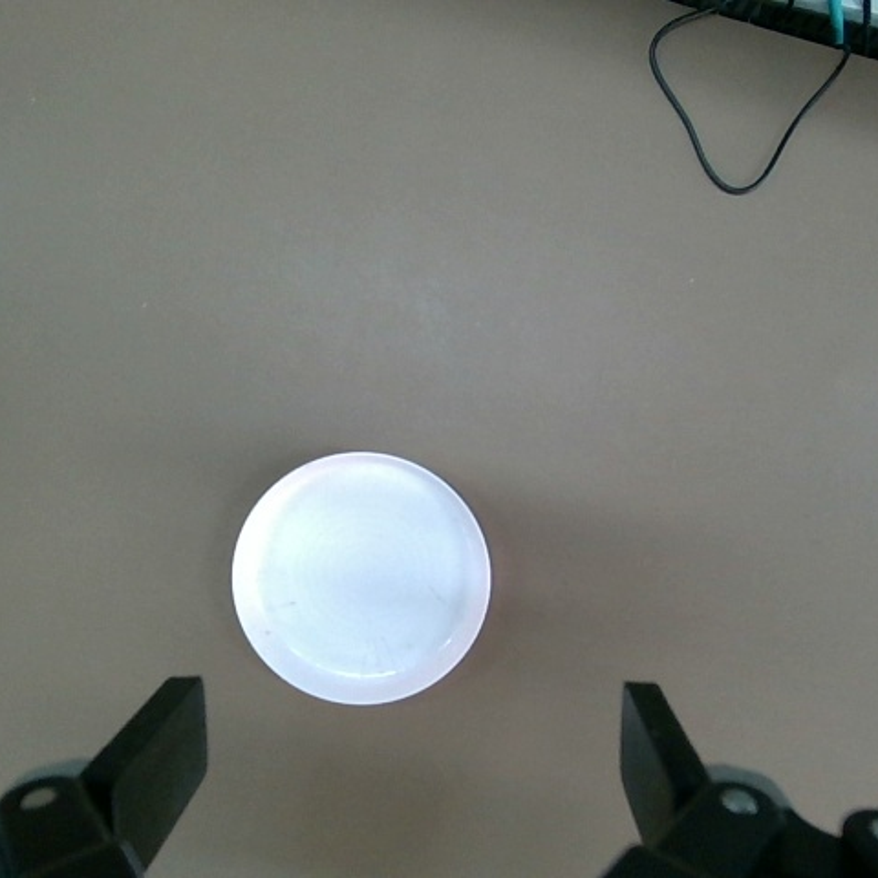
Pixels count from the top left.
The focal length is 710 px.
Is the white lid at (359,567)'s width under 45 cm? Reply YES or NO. YES
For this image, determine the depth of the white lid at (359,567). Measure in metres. 0.519
